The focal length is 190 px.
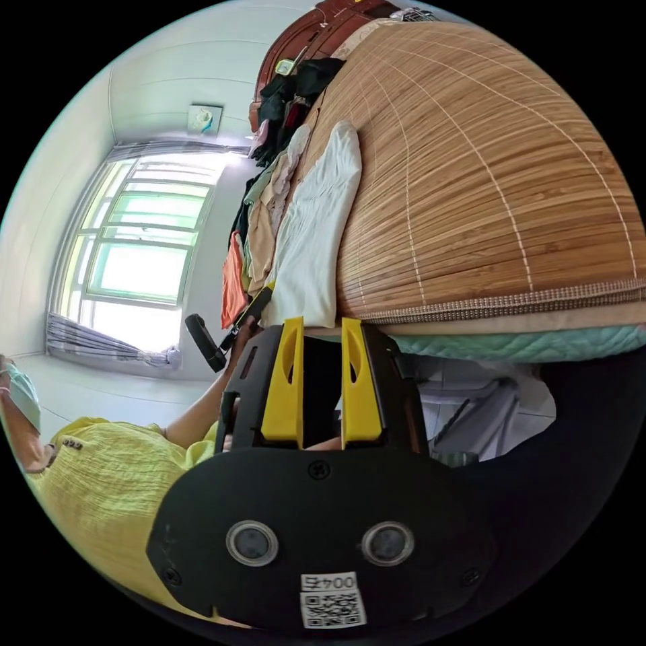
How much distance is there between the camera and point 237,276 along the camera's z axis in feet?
2.78

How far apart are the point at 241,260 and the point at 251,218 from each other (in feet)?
0.68

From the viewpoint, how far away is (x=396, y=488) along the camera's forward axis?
0.04m

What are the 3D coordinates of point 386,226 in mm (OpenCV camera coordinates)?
(55, -91, 149)

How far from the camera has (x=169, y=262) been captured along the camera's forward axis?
5.666 feet

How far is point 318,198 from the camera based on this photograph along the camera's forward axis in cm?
32.9

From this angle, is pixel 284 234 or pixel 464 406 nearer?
pixel 464 406

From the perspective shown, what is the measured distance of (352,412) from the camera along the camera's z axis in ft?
0.22

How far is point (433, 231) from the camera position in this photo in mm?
107

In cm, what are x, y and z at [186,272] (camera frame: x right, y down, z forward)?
(-162.5, -65.8, 181.0)

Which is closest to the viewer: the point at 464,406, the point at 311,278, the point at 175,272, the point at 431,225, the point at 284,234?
the point at 431,225

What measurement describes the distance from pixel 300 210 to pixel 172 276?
2229mm

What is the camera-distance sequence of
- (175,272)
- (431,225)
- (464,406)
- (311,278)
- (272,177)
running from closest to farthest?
1. (431,225)
2. (311,278)
3. (464,406)
4. (272,177)
5. (175,272)

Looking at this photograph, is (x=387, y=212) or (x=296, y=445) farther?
(x=387, y=212)

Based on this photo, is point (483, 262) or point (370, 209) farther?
point (370, 209)

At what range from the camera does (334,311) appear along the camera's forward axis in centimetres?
20.1

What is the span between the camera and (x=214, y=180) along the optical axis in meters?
1.83

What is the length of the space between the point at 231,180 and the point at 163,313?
1943mm

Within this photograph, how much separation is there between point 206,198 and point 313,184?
2.48 m

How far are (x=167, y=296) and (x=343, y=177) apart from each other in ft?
7.88

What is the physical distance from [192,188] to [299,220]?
2.73m

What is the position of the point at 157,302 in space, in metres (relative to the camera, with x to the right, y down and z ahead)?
(-1.945, -0.307, 1.667)

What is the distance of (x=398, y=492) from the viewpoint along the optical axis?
0.04m
